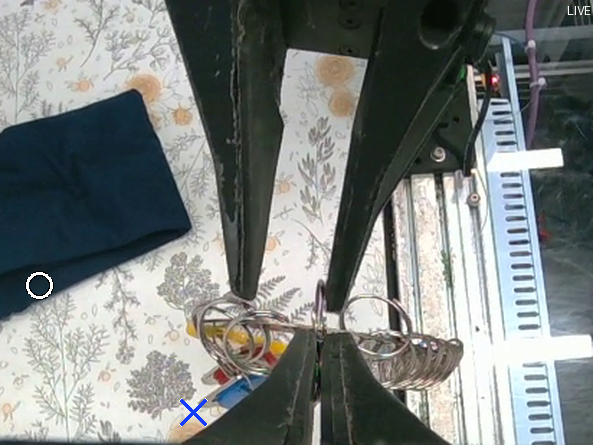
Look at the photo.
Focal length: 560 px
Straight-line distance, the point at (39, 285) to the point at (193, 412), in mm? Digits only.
190
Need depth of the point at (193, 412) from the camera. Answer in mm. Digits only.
489
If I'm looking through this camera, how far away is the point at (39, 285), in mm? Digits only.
534
